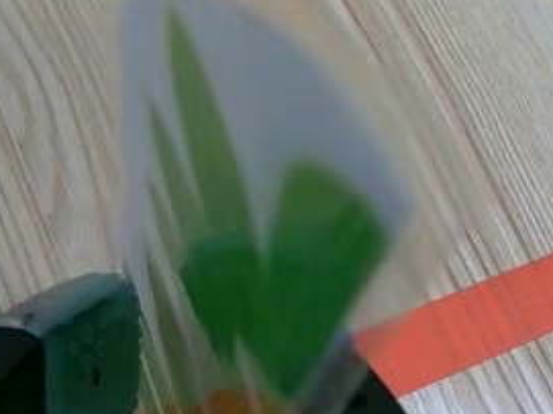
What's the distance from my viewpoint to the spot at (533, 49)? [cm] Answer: 26.2 centimeters.
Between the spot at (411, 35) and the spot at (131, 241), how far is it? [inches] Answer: 4.3 inches.
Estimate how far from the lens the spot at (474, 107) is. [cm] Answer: 25.0 centimeters.
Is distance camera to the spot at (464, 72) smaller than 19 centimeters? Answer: No.
